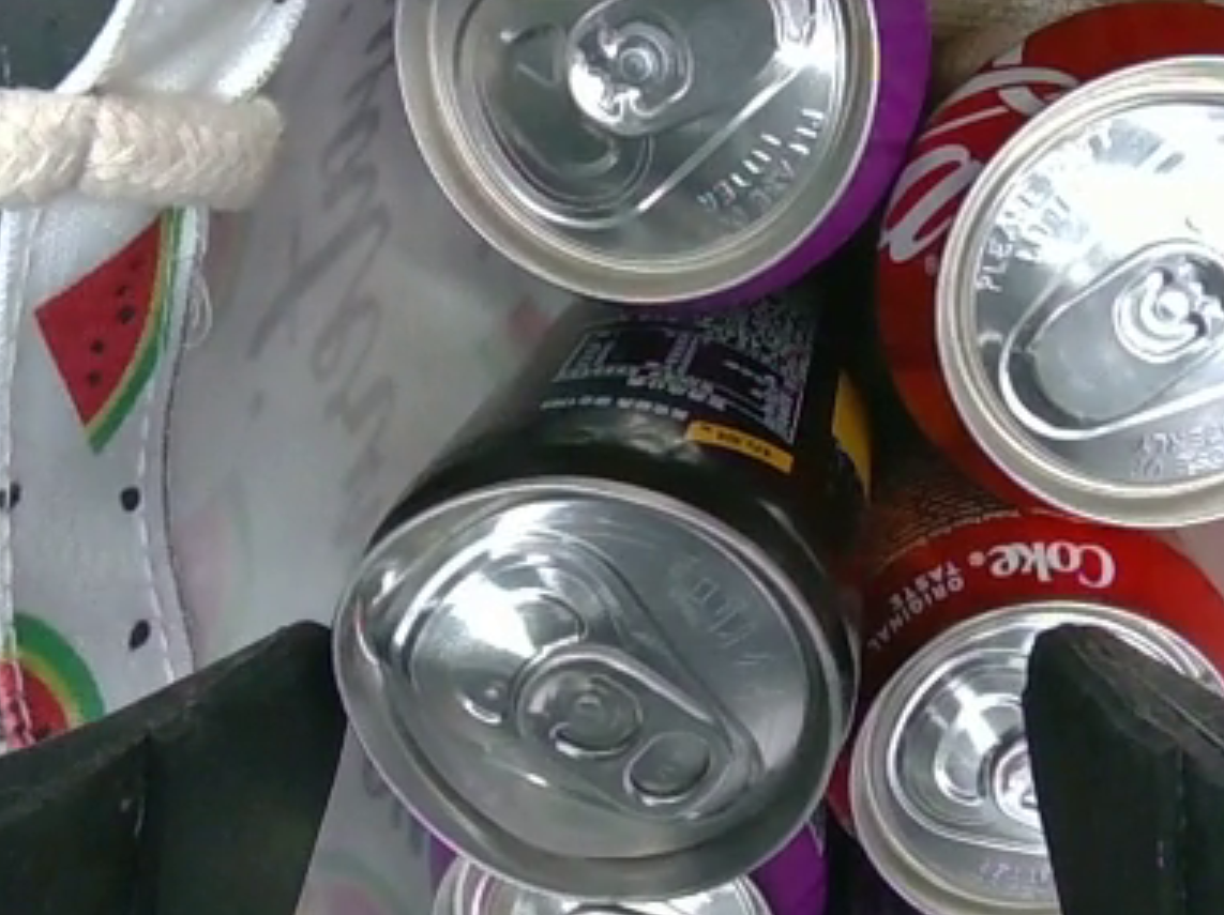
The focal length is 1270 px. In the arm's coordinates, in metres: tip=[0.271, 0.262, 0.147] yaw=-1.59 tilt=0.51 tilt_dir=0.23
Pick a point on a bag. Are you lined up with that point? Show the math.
Bag: pixel (242, 338)
Where the gripper would land: (685, 645)
Error right in the image ≈ -0.064 m
Error up in the image ≈ 0.028 m
Image right, in the arm's axes = (cos(yaw), sin(yaw)) = (cos(-1.59), sin(-1.59)) = (-0.019, -1.000)
Image up, in the arm's axes = (-sin(yaw), cos(yaw)) = (1.000, -0.019)
Move = error right · image right + error up · image up = -0.064 · (-0.019, -1.000) + 0.028 · (1.000, -0.019) = (0.029, 0.063) m
Target = tip + move = (0.271, 0.262) + (0.029, 0.063) = (0.300, 0.325) m
Length of the move = √(0.029² + 0.063²) = 0.069 m
Lined up (within 0.02 m)? 0.069 ≥ 0.02, so no
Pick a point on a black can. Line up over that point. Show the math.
Black can: pixel (599, 627)
Where the gripper would land: (685, 645)
Error right in the image ≈ -0.006 m
Error up in the image ≈ 0.010 m
Image right, in the arm's axes = (cos(yaw), sin(yaw)) = (cos(-1.59), sin(-1.59)) = (-0.019, -1.000)
Image up, in the arm's axes = (-sin(yaw), cos(yaw)) = (1.000, -0.019)
Move = error right · image right + error up · image up = -0.006 · (-0.019, -1.000) + 0.010 · (1.000, -0.019) = (0.010, 0.006) m
Target = tip + move = (0.271, 0.262) + (0.010, 0.006) = (0.281, 0.268) m
Length of the move = √(0.010² + 0.006²) = 0.012 m
Already lined up (within 0.02 m)? 0.012 < 0.02, so yes
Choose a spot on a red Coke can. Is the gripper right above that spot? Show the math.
Red Coke can: pixel (978, 573)
Where the gripper would land: (685, 645)
Error right in the image ≈ 0.036 m
Error up in the image ≈ 0.000 m
Image right, in the arm's axes = (cos(yaw), sin(yaw)) = (cos(-1.59), sin(-1.59)) = (-0.019, -1.000)
Image up, in the arm's axes = (-sin(yaw), cos(yaw)) = (1.000, -0.019)
Move = error right · image right + error up · image up = 0.036 · (-0.019, -1.000) + 0.000 · (1.000, -0.019) = (-0.001, -0.036) m
Target = tip + move = (0.271, 0.262) + (-0.001, -0.036) = (0.270, 0.226) m
Length of the move = √((-0.001)² + (-0.036)²) = 0.036 m
Lined up (within 0.02 m)? 0.036 ≥ 0.02, so no
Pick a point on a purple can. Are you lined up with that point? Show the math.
Purple can: pixel (663, 56)
Where the gripper would land: (685, 645)
Error right in the image ≈ -0.003 m
Error up in the image ≈ 0.065 m
Image right, in the arm's axes = (cos(yaw), sin(yaw)) = (cos(-1.59), sin(-1.59)) = (-0.019, -1.000)
Image up, in the arm's axes = (-sin(yaw), cos(yaw)) = (1.000, -0.019)
Move = error right · image right + error up · image up = -0.003 · (-0.019, -1.000) + 0.065 · (1.000, -0.019) = (0.065, 0.002) m
Target = tip + move = (0.271, 0.262) + (0.065, 0.002) = (0.336, 0.264) m
Length of the move = √(0.065² + 0.002²) = 0.065 m
Lined up (within 0.02 m)? 0.065 ≥ 0.02, so no
